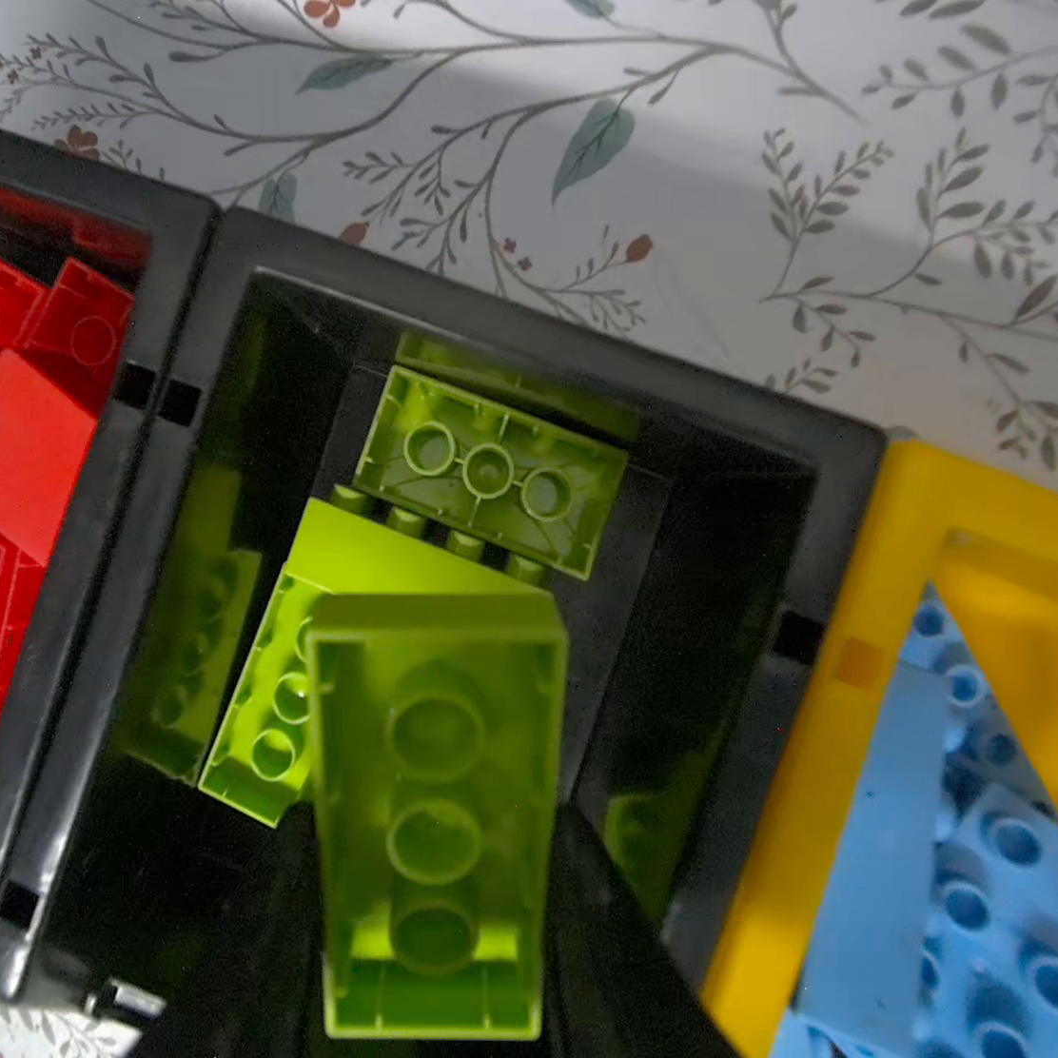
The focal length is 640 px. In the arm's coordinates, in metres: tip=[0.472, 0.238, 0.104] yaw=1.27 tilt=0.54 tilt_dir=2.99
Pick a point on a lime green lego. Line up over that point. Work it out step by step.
Lime green lego: pixel (437, 707)
Where the gripper would land: (446, 841)
Error right in the picture ≈ 0.000 m
Error up in the picture ≈ 0.022 m
Picture right, in the arm's axes = (cos(yaw), sin(yaw)) = (cos(1.27), sin(1.27)) = (0.296, 0.955)
Picture up, in the arm's axes = (-sin(yaw), cos(yaw)) = (-0.955, 0.296)
Move = error right * picture right + error up * picture up = 0.000 * (0.296, 0.955) + 0.022 * (-0.955, 0.296) = (-0.021, 0.007) m
Goal = tip + move = (0.472, 0.238) + (-0.021, 0.007) = (0.451, 0.245) m
Length of the move = sqrt((-0.021)^2 + 0.007^2) = 0.022 m
Lined up to begin with (within 0.02 m)? 0.022 >= 0.02, so no
